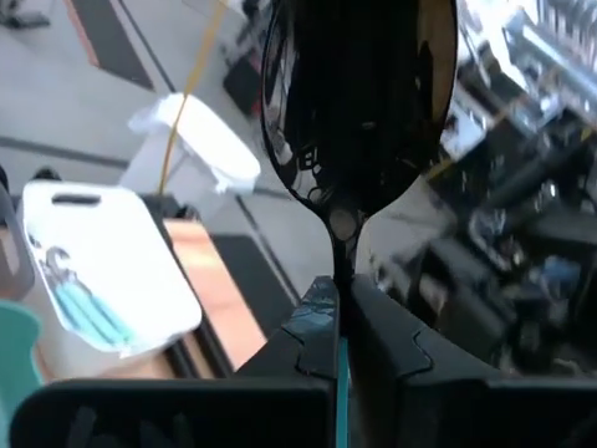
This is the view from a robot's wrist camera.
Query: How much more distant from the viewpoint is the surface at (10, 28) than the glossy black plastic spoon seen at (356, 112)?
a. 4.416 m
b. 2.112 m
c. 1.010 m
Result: b
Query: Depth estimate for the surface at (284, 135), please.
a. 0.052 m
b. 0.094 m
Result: b
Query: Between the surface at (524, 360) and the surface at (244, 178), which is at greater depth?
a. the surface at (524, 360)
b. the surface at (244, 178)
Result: b
